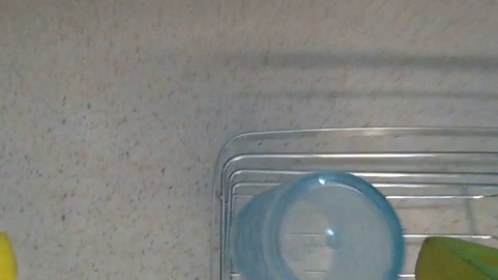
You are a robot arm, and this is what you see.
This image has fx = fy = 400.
* **the blue cup seen at <322, 243> horizontal offset from tool tip:** 50 millimeters right.
* **the blue cup seen at <322, 243> z-depth:** 183 millimeters.
